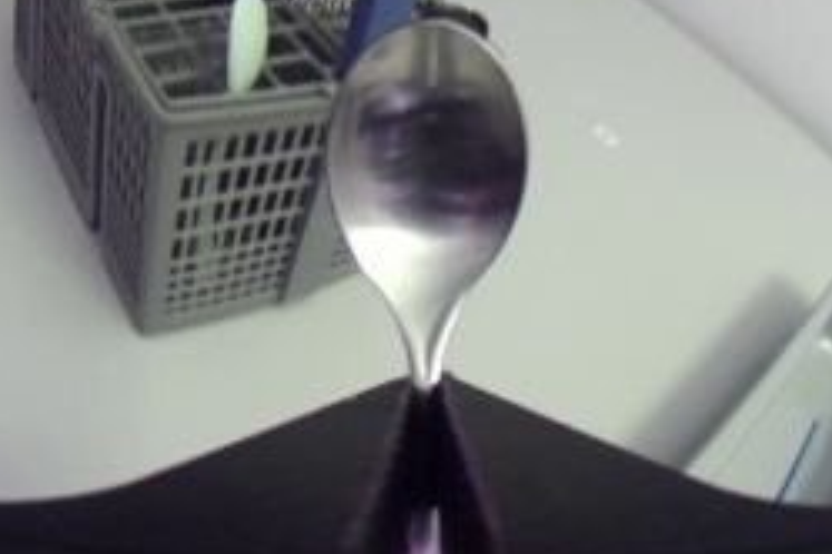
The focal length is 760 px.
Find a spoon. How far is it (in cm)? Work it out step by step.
Position in the image: (422, 155)
Edges: (345, 237), (525, 165)
Apparent span = sqrt((525 - 345)^2 + (237 - 165)^2) = 194 px
Real span: about 2.7 cm
Distance from the camera = focal length * real span / apparent span = 760 * 2.7 / 194 = 10.6 cm
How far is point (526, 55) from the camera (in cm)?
57.9
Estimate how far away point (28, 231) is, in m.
0.306
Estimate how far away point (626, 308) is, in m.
0.402
